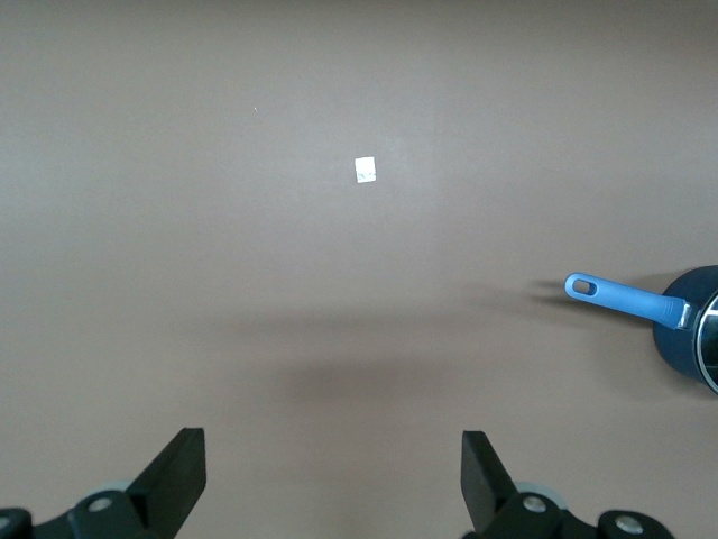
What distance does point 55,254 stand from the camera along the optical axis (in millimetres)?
578

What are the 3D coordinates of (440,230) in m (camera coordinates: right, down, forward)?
(0.103, -0.058, 0.575)

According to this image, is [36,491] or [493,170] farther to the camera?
[36,491]

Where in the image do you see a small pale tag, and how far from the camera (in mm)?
[364, 170], 567 mm

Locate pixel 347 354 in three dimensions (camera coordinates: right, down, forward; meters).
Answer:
(-0.021, 0.108, 0.592)

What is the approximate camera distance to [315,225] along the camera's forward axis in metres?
0.575

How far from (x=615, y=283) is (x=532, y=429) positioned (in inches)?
9.44

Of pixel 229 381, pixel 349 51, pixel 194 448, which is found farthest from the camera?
pixel 229 381

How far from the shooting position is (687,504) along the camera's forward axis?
61.3 cm

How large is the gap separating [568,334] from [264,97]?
0.511 meters

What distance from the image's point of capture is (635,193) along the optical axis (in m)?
0.569

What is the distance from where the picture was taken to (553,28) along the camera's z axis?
21.53 inches

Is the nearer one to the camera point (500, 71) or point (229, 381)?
point (500, 71)

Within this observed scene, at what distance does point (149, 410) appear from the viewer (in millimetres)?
601

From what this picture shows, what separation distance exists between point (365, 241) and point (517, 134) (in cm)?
24.2

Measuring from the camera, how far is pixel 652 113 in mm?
558

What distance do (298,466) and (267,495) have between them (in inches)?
2.51

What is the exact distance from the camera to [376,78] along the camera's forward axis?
554 millimetres
